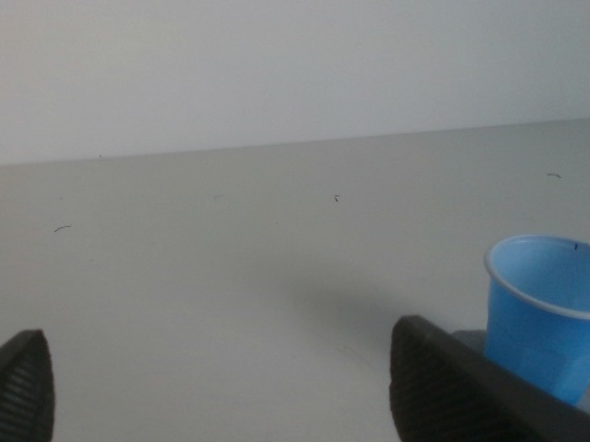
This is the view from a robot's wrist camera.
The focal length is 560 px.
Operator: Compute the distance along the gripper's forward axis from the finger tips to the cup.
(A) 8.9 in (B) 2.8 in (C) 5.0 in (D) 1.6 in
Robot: (C)
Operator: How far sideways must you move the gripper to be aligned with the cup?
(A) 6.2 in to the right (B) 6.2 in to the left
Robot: (A)
